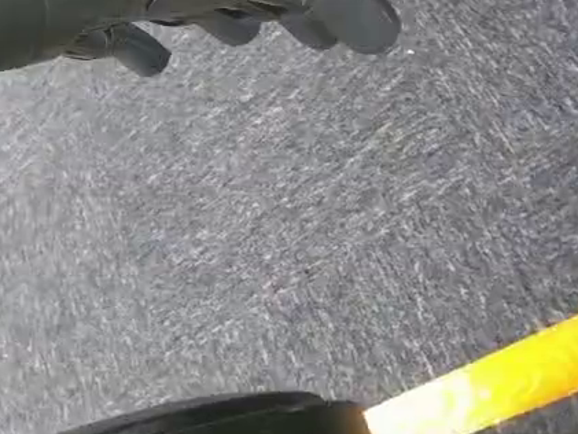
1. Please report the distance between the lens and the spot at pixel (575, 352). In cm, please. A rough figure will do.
I'd say 44 centimetres.
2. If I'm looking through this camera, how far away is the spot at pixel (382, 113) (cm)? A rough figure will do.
I'd estimate 57 centimetres.
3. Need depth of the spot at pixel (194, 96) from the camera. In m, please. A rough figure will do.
0.70 metres, roughly.
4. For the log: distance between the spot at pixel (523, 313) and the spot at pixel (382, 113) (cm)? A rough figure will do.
My estimate is 22 centimetres.
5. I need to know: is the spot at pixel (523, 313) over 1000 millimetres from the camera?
no
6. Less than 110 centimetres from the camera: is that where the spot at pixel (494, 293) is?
yes
